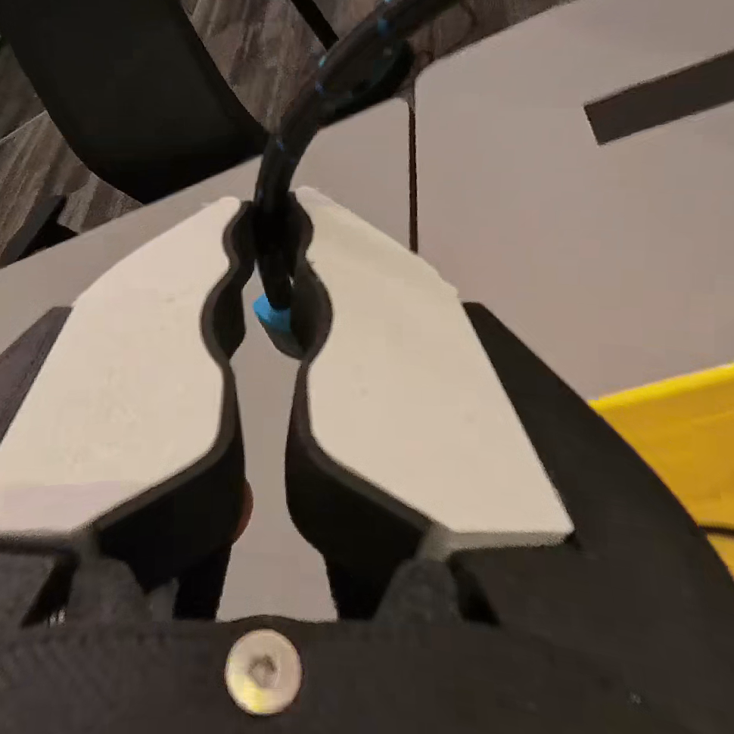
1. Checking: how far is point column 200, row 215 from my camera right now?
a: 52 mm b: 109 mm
b
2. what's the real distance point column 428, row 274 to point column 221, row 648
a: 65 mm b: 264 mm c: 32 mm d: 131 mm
a
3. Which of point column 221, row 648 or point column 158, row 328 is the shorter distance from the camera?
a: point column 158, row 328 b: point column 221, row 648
b
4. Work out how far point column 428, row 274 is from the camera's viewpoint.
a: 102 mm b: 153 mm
a
